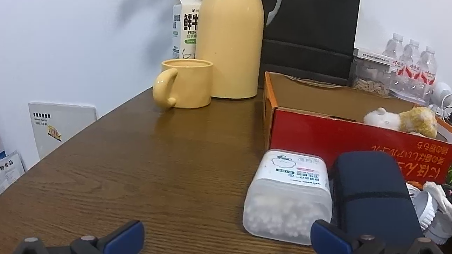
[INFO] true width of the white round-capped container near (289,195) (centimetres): 6
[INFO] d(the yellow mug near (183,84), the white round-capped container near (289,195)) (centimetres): 32
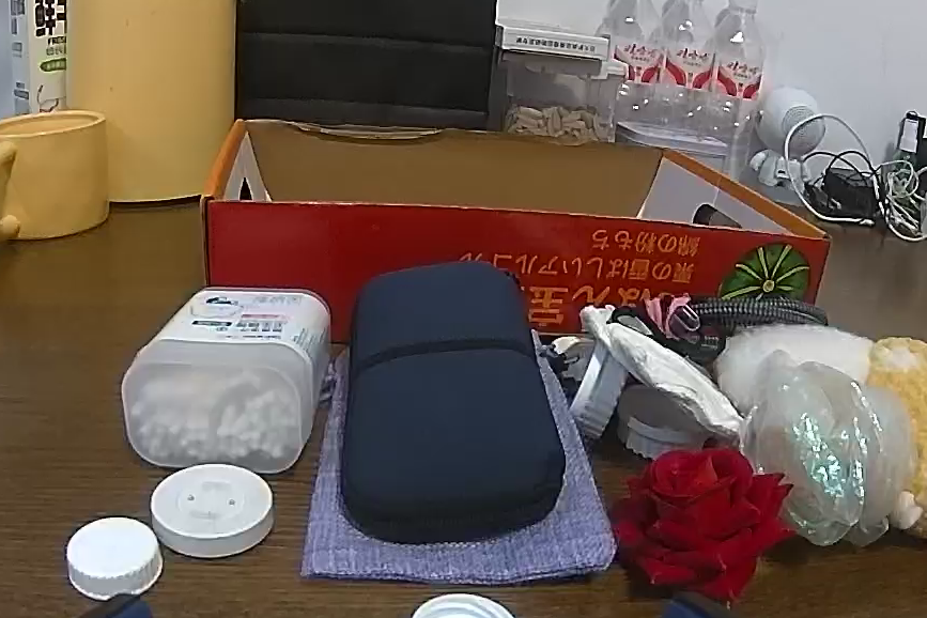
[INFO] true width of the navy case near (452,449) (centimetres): 7
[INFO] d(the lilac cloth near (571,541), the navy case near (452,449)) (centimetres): 5
